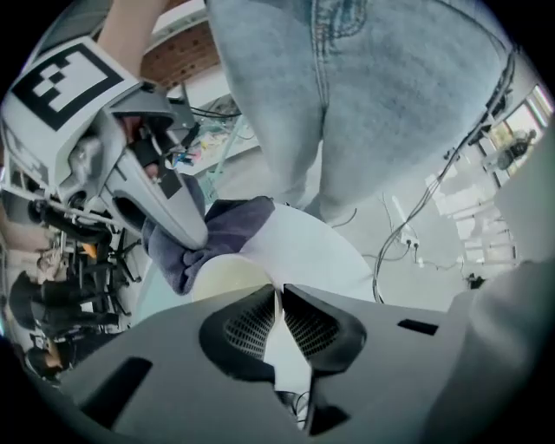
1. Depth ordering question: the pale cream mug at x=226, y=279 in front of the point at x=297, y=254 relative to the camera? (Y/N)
Y
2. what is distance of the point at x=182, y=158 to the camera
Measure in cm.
Roughly 86.9 cm.
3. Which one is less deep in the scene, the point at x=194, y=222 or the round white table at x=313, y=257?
Going with the point at x=194, y=222.
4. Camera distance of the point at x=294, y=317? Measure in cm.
It's 9.4 cm away.
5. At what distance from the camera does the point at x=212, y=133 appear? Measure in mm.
861 mm, roughly.
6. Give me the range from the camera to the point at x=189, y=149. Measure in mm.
871 mm.
